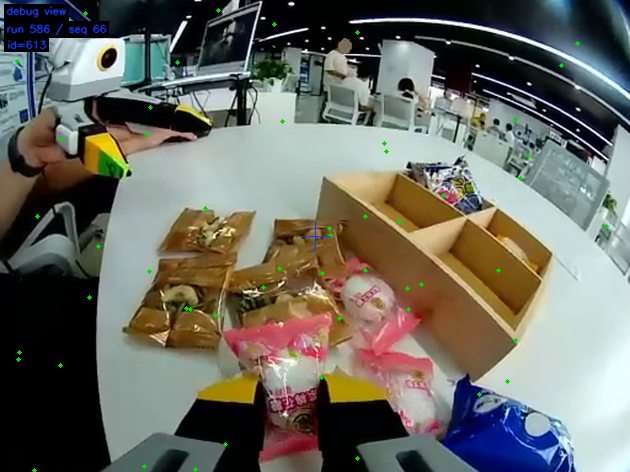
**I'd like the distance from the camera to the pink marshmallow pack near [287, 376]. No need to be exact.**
95 mm

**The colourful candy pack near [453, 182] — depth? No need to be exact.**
261 mm

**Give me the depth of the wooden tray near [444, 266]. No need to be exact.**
147 mm

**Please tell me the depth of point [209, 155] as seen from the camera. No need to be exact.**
395 mm

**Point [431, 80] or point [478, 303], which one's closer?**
point [478, 303]

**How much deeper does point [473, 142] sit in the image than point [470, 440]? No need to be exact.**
4094 mm

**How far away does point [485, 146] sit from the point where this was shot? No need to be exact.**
4071 mm

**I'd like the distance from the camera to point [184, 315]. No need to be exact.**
132 mm

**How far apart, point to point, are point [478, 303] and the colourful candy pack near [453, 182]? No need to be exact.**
180 mm

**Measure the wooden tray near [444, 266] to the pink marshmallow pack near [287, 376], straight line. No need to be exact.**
113 mm

